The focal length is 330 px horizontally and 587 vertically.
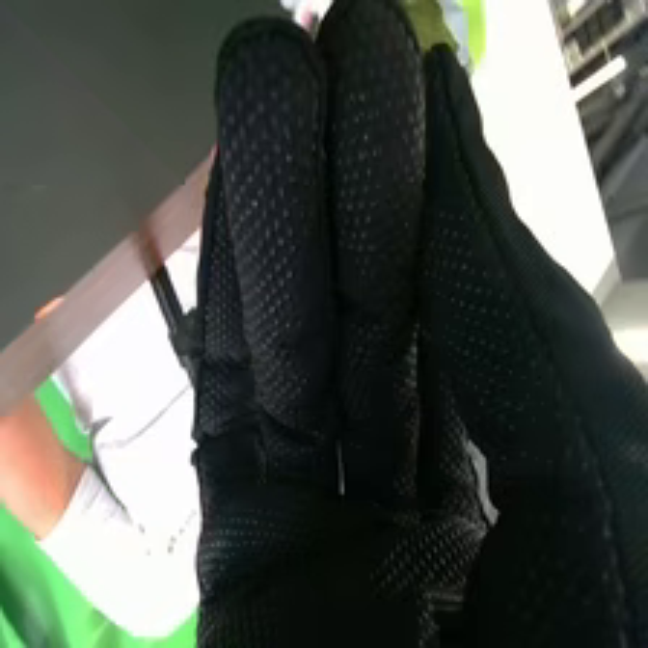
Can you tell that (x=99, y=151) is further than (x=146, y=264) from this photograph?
No

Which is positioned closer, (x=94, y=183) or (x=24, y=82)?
(x=24, y=82)

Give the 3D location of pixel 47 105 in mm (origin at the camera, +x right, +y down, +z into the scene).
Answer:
(-106, -46, 123)

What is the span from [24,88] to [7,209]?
0.173ft

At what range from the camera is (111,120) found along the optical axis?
15.3cm

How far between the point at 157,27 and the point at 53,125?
47 mm

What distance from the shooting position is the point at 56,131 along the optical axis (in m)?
0.134

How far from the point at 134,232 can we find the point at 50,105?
0.150 meters

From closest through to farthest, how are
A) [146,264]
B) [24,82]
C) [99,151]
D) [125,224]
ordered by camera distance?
[24,82], [99,151], [125,224], [146,264]

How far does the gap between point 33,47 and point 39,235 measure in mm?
96

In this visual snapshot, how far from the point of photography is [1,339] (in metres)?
0.230

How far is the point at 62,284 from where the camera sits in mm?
236

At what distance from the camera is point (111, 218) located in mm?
218

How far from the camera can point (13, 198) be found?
14.3 centimetres

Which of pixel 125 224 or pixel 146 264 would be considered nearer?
pixel 125 224

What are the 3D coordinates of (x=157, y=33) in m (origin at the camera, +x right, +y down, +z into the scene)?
(-0.071, -0.068, 0.136)

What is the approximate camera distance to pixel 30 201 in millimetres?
152

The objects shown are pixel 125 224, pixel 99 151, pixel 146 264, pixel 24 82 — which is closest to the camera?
pixel 24 82

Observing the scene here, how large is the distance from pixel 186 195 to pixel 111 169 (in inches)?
4.34

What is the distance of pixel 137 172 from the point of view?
201 millimetres

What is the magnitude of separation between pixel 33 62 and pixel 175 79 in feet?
0.211

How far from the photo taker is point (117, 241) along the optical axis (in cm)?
25.2

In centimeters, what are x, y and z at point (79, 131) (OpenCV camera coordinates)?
(-10.9, -4.7, 14.3)
